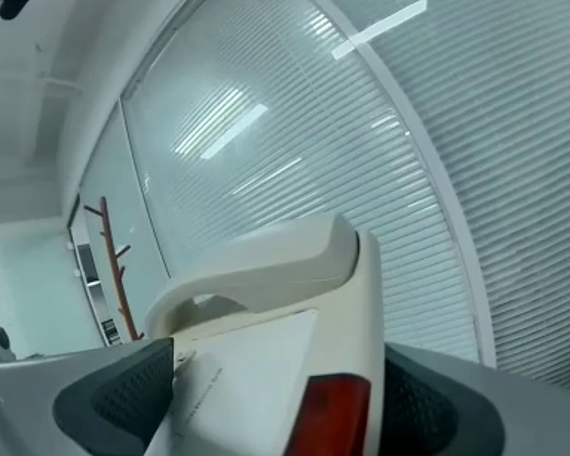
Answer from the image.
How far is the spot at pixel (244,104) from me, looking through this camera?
72.0cm.
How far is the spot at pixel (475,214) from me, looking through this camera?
44.8cm.
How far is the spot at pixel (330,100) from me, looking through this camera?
58.6cm.
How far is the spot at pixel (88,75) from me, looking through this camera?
139.0cm.
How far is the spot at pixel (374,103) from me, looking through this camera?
53.2cm.
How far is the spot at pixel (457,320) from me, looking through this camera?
48.7cm.
